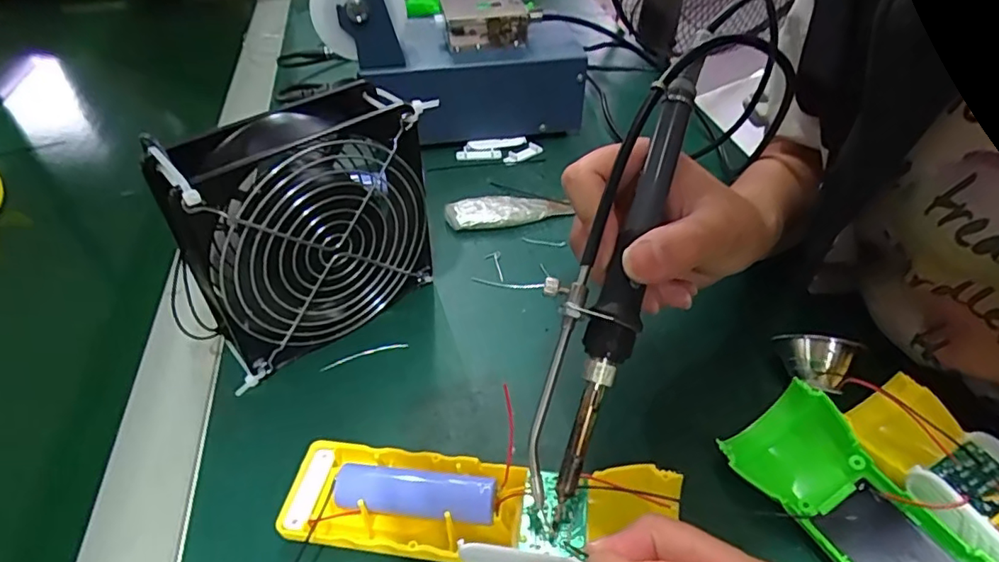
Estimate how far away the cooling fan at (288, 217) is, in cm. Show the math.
Edge pixels: (164, 218), (436, 104)
Real size parallel to the image plane ≈ 15.5 cm
Apparent size = √((436 − 164)² + (218 − 104)²) = 295 px
Focal length ≈ 560 px
Distance = focal length × real size / apparent size = 560 × 15.5 / 295 = 29.4 cm
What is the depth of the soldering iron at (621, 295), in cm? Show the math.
Edge pixels: (683, 68), (564, 504)
Real size parallel to the image plane ≈ 18.2 cm
Apparent size = √((683 − 564)² + (504 − 68)²) = 452 px
Distance = focal length × real size / apparent size = 560 × 18.2 / 452 = 22.5 cm
